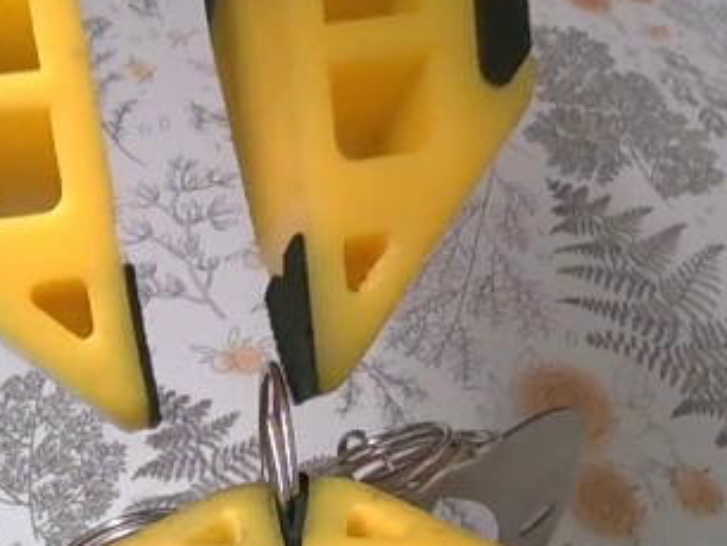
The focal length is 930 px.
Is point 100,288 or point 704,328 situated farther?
point 704,328

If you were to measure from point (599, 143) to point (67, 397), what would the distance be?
1.023 feet

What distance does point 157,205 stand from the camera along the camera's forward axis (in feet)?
1.397

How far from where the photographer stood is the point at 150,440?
34.7 centimetres

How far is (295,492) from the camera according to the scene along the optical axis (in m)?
0.090

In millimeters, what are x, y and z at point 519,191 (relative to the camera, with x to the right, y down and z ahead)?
(77, -42, 475)

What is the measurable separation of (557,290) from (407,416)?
0.340ft

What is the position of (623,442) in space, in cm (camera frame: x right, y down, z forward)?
(10.1, 6.6, 38.4)

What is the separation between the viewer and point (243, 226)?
1.401ft

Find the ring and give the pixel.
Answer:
[276, 428]

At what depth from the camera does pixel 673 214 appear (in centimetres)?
48.1

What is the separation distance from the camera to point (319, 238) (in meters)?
0.094

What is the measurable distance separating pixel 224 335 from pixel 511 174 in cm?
18.3

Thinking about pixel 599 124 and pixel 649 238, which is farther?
pixel 599 124

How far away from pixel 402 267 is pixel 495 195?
1.243 ft

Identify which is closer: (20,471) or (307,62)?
(307,62)

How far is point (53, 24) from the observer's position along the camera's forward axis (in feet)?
0.267

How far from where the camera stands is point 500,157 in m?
0.491
